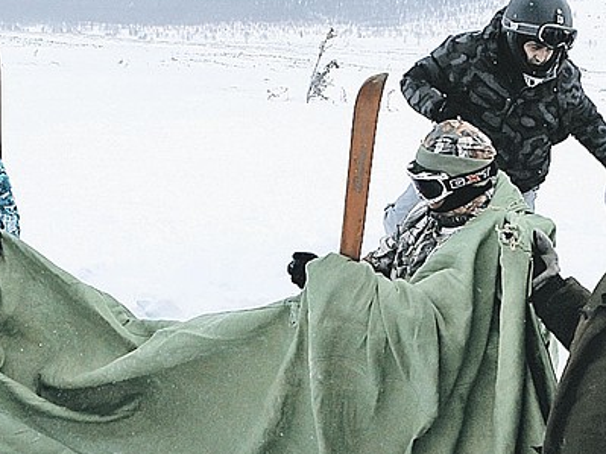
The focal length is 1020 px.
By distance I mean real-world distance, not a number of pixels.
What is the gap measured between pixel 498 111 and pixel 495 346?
4.56 ft

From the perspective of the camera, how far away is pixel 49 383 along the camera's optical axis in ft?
10.3

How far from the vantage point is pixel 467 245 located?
8.81 ft

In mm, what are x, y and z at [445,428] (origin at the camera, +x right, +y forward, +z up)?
(377, 2658, -534)

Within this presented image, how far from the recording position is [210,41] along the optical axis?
28.9 meters

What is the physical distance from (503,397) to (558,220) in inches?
160

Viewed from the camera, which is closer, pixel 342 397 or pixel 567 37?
pixel 342 397

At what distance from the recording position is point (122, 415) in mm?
3104

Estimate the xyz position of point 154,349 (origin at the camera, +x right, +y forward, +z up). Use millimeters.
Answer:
(-446, 3045, -370)

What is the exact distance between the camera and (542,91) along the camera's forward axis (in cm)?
381

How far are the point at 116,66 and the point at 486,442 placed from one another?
1213cm

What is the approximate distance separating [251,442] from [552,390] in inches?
34.7

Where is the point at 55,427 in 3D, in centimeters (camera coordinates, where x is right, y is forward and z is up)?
(-76, 311, -62)

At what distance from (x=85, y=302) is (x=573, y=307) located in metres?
1.58

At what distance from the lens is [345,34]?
30126 mm

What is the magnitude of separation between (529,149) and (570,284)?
4.58 feet

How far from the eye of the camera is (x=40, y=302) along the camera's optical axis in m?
3.26

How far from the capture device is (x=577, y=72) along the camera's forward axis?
4.00m

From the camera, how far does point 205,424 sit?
9.95ft

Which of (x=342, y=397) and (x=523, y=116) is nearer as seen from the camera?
(x=342, y=397)
